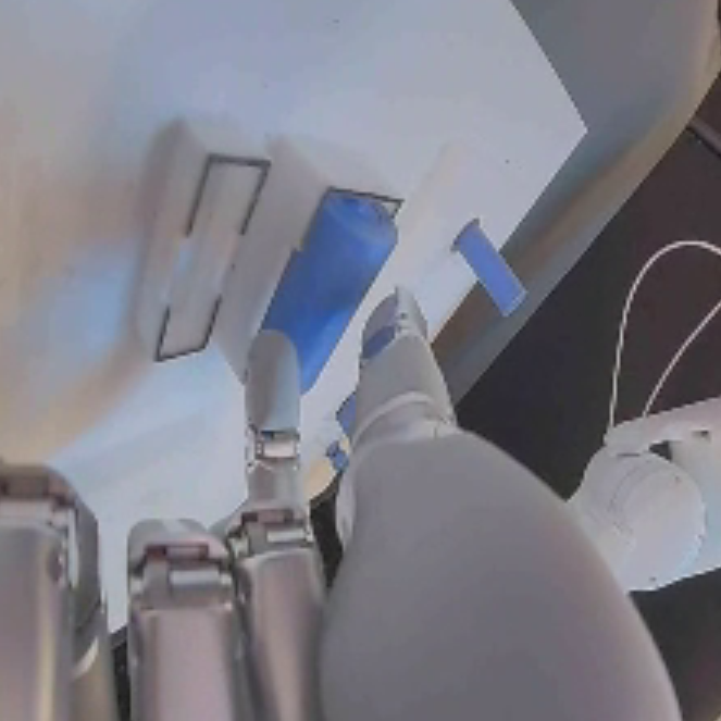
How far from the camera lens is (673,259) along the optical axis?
23.21 inches

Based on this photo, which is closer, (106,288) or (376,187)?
(106,288)

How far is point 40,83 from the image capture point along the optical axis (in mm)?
64

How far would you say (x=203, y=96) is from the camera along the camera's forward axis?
9.3 cm

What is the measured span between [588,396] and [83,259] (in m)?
0.738

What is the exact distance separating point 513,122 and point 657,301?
1.853ft

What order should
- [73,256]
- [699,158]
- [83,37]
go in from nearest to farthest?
[83,37]
[73,256]
[699,158]

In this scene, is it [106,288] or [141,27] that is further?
[106,288]

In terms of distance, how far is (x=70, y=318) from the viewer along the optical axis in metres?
0.103

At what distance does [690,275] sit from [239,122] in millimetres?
719

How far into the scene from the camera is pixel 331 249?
0.119 meters

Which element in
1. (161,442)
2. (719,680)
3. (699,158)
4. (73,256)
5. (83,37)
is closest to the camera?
(83,37)

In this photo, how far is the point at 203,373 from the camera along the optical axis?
0.167 meters

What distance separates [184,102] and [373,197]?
0.192ft

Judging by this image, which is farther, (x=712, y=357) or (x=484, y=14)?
(x=712, y=357)

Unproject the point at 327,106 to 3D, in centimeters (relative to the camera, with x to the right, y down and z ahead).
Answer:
(-0.9, -5.9, 12.1)

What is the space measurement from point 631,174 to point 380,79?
19.67 inches

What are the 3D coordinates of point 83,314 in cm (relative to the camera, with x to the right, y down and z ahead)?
(-7.4, -1.2, 10.6)

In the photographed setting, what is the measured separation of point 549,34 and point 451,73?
0.201 feet

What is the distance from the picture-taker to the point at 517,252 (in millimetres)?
368

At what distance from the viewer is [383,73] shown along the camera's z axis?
4.97 inches

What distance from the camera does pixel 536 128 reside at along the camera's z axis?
222mm

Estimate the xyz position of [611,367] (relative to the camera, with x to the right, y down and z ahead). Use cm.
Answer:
(40.9, -0.5, 65.8)
